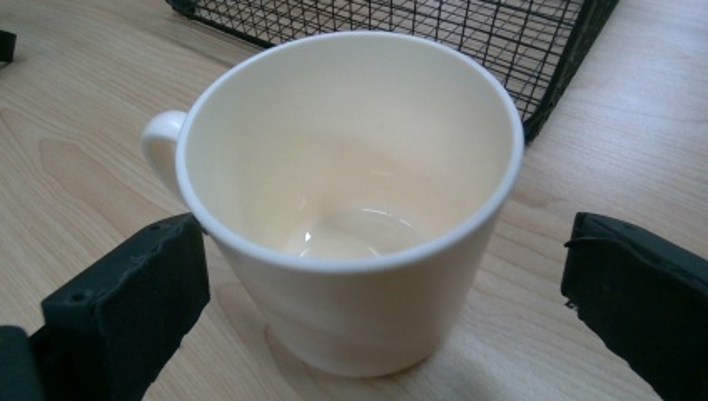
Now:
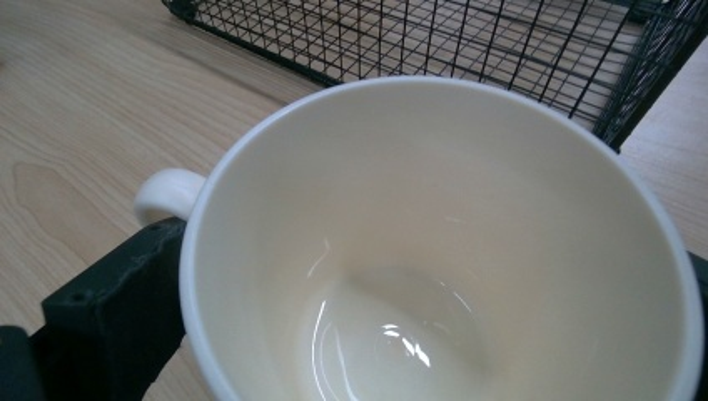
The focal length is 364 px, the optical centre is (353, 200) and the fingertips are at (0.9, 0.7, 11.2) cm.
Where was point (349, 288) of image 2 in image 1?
[326, 225]
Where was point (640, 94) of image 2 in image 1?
[569, 57]
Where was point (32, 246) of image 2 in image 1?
[58, 204]
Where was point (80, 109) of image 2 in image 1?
[95, 94]
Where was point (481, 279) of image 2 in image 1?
[428, 206]
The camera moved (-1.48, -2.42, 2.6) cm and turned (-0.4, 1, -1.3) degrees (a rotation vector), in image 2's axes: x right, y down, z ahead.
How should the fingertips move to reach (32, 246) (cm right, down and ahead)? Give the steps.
Match in image 1: (58, 204)
Lens distortion: small
Without the rotation = (58, 204) rotated by (0.4, -1, 1.3) degrees = (47, 195)
Parallax in y = 195 - 246 = -51 px
Pixels from centre = 195 - 200 = -5 px
Depth = (focal length * move down - pixels from centre * move ahead) / parallax = (364 * (-2.42) - (-5) * 2.6) / (-51) = (-880.88 - (-13)) / (-51) = -867.88 / (-51) = 17.0 cm
Right of the camera = (x - centre x) * depth / focal length = (32 - 353) * 17.0 / 364 = -15.0 cm
Down from the camera = (y - centre y) * depth / focal length = (246 - 200) * 17.0 / 364 = 2.1 cm
From the fingertips = (right, down, depth) - fingertips = (-15.0, 2.1, 17.0) - (0.9, 0.7, 11.2) = (-15.9, 1.4, 5.8) cm
Between the fingers? no
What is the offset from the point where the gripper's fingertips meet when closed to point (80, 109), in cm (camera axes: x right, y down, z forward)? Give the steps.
Match in image 1: (95, 94)
Lens distortion: small
Without the rotation = (95, 94) rotated by (0.4, -1, 1.3) degrees = (87, 84)
Parallax in y = 84 - 109 = -25 px
Pixels from centre = 84 - 200 = -116 px
Depth = (focal length * move down - pixels from centre * move ahead) / parallax = (364 * (-2.42) - (-116) * 2.6) / (-25) = (-880.88 - (-301.6)) / (-25) = -579.28 / (-25) = 23.2 cm
Right of the camera = (x - centre x) * depth / focal length = (80 - 353) * 23.2 / 364 = -17.4 cm
Down from the camera = (y - centre y) * depth / focal length = (109 - 200) * 23.2 / 364 = -5.8 cm
From the fingertips = (right, down, depth) - fingertips = (-17.4, -5.8, 23.2) - (0.9, 0.7, 11.2) = (-18.3, -6.5, 12.0) cm
Between the fingers? no
